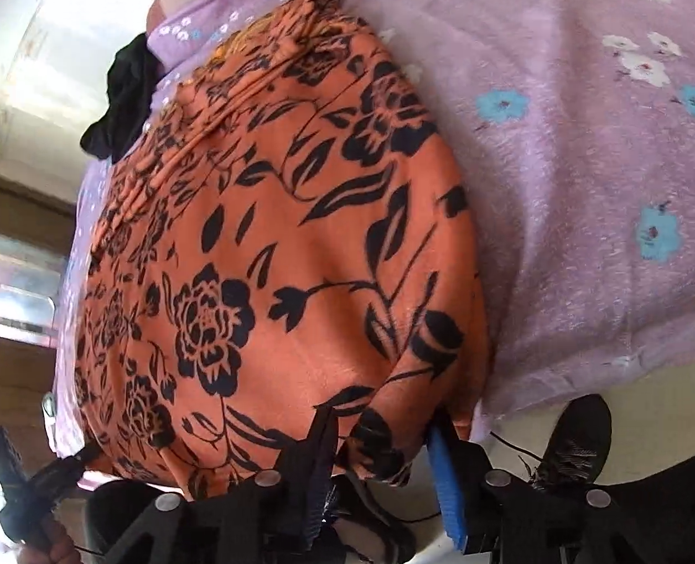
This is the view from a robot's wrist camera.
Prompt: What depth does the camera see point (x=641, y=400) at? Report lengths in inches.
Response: 13.3 inches.

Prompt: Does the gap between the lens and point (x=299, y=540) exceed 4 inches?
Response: No.

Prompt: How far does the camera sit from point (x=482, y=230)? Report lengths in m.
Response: 0.113 metres.

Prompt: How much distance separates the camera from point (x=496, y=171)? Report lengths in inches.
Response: 4.4 inches.

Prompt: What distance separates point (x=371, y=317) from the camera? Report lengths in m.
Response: 0.125 metres.

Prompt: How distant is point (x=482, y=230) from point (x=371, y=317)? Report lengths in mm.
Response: 51 millimetres.

